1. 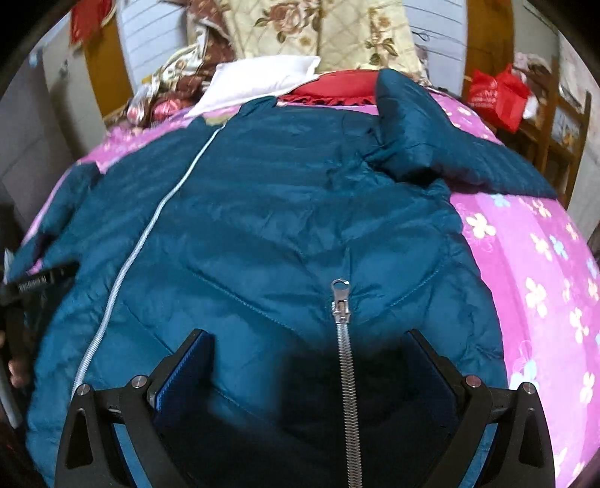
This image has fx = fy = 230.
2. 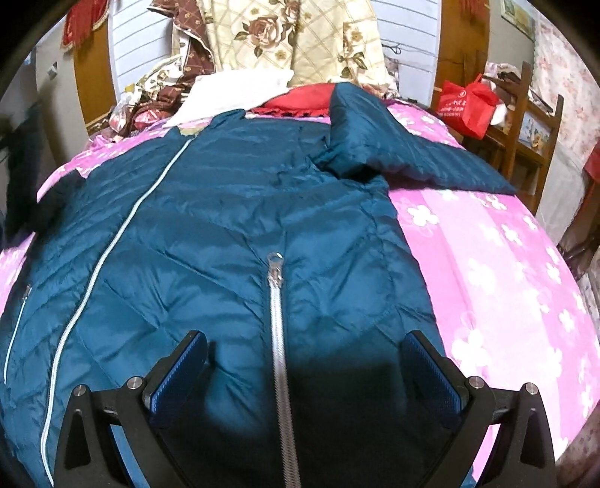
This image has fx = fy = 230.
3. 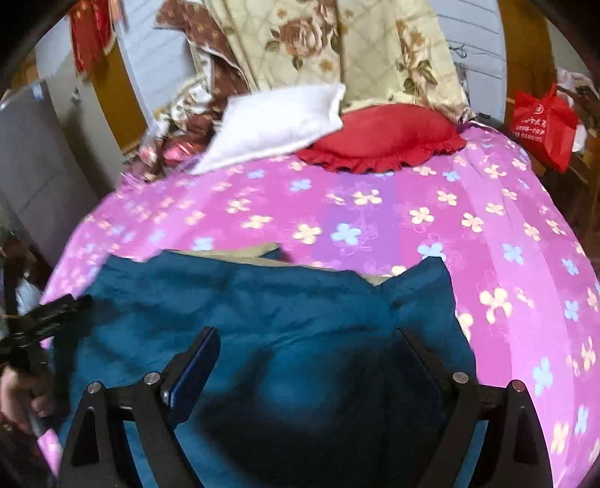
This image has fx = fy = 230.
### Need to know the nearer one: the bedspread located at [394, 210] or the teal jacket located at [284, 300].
teal jacket

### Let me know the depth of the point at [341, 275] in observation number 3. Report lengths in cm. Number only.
18.7

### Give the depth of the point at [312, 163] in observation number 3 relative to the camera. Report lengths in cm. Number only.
44.4

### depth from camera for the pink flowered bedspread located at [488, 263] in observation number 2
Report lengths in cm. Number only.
19.0

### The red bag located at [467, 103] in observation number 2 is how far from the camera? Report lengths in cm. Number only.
63.5

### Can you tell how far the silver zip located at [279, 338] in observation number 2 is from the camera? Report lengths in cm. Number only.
12.4

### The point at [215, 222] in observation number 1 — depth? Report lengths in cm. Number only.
17.3

